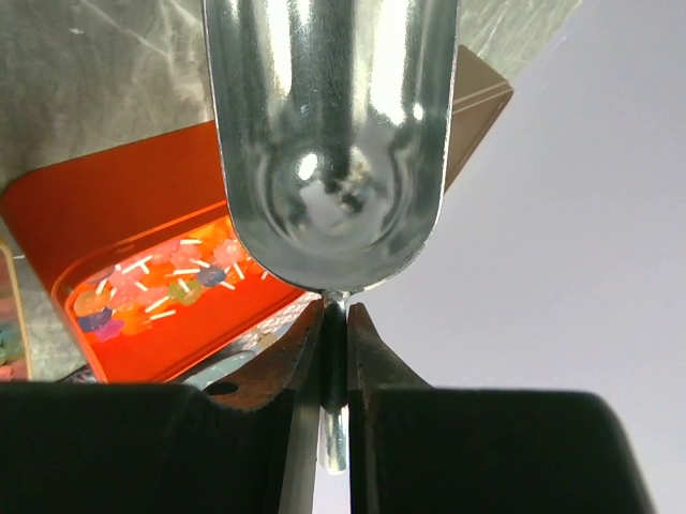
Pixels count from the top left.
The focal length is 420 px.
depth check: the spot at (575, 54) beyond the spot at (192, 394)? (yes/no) yes
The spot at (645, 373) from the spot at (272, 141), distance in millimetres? about 590mm
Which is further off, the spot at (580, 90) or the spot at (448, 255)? the spot at (448, 255)
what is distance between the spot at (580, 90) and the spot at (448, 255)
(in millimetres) about 273mm
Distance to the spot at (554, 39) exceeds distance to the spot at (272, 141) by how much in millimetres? about 401mm
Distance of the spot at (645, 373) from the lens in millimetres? about 517mm
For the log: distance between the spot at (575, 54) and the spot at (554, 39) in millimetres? about 31mm
